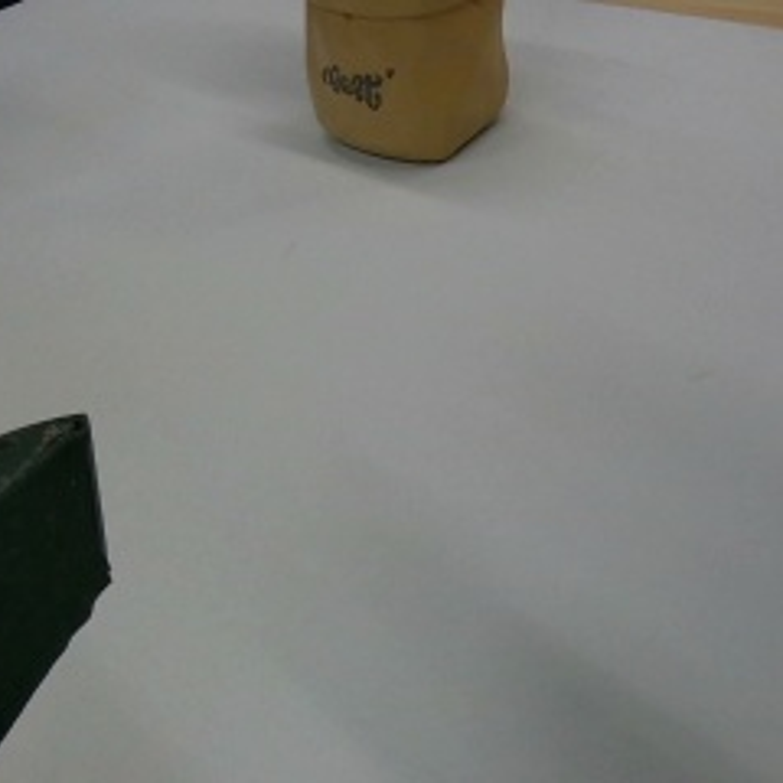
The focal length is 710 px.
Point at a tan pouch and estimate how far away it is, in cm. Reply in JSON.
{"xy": [402, 57], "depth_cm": 25.9}
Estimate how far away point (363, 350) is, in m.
0.22
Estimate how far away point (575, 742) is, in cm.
13.4
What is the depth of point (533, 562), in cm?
16.2
